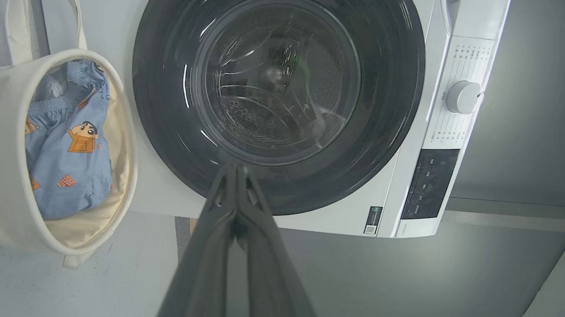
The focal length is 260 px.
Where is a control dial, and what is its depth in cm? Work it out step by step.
Pixel: (463, 96)
Endpoints: (458, 113), (466, 80)
Size in the image = sqrt((466 - 458)**2 + (113 - 80)**2) = 34 px
True size ~ 6.0 cm
Depth = focal length * true size / size in the image = 260 * 6.0 / 34 = 45.9 cm
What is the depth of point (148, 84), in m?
0.48
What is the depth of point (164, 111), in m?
0.51
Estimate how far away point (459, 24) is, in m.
0.42
